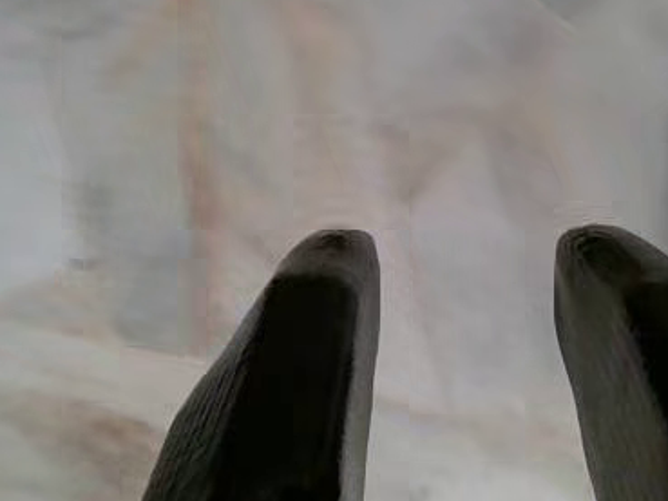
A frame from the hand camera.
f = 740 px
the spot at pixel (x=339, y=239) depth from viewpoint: 9 cm.
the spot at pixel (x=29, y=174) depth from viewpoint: 81 cm.
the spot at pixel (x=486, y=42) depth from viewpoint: 58 cm.
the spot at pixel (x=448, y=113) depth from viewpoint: 60 cm.
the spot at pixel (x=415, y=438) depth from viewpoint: 64 cm.
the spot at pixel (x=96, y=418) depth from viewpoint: 76 cm.
